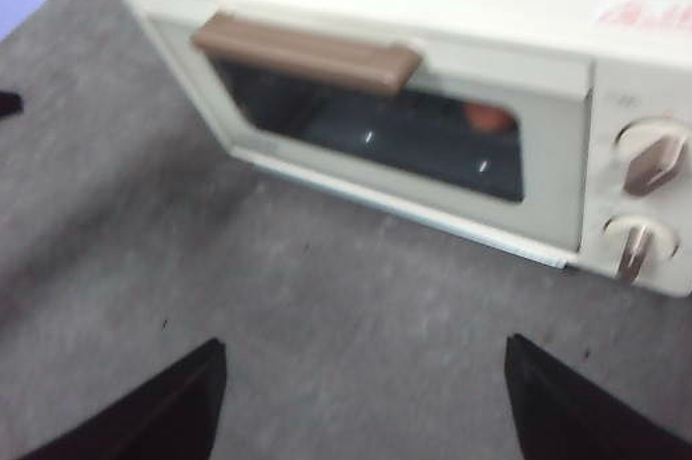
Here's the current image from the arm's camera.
Planning a pinch grasp on the beige handle at column 329, row 60: how wide is it?
23 mm.
From this vantage point, how far off is the beige handle at column 329, row 60?
298 mm.
What's the 3D distance the toaster oven at column 532, row 77 to the beige handle at column 329, row 60?
98 mm.
In this picture, how far from the camera is the toaster oven at column 532, row 77?
271 mm.
